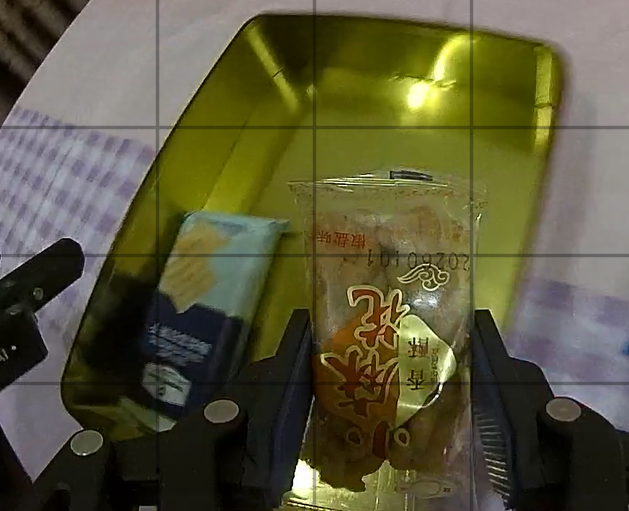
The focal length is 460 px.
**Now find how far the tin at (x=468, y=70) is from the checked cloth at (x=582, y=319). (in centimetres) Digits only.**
13

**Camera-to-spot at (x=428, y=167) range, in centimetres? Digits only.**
22

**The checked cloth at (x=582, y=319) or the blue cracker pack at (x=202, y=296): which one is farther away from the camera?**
blue cracker pack

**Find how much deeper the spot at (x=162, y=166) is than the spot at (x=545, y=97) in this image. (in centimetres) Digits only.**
3

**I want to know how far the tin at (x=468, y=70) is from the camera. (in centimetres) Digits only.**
21

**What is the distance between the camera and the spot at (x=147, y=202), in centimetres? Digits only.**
23

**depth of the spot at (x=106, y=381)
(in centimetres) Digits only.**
22

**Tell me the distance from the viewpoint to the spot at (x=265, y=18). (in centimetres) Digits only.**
24

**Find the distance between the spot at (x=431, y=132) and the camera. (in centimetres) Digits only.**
23

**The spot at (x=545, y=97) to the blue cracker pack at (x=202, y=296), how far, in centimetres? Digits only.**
19

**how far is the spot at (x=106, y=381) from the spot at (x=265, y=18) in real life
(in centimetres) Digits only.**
21

